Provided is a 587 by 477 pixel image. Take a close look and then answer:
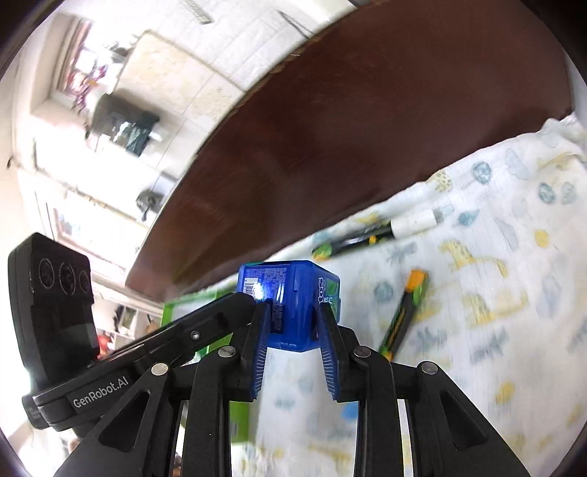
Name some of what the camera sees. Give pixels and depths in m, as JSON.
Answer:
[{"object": "cloth", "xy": [477, 293], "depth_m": 0.124}, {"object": "marker", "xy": [349, 241], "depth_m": 0.220}, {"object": "white tube", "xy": [414, 222], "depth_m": 0.175}]

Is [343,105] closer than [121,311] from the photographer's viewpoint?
Yes

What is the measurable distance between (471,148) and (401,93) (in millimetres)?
83

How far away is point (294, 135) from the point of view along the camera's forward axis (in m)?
0.15

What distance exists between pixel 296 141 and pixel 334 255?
0.13m

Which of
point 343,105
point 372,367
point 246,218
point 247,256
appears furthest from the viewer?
point 247,256

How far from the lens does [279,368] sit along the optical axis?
23.4cm

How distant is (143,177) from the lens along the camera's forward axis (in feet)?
2.52

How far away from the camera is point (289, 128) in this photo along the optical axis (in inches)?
5.56

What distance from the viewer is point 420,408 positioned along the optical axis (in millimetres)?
51

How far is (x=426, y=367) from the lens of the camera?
0.06 meters

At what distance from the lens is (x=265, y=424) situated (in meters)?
0.21

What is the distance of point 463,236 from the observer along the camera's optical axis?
146mm

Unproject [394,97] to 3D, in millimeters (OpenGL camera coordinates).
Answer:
(68, 101, -112)

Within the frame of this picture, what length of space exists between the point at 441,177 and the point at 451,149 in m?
0.03

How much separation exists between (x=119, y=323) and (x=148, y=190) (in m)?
1.68

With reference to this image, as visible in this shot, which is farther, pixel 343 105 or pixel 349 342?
pixel 343 105

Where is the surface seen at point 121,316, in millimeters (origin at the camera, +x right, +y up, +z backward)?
(-1696, -662, -1714)
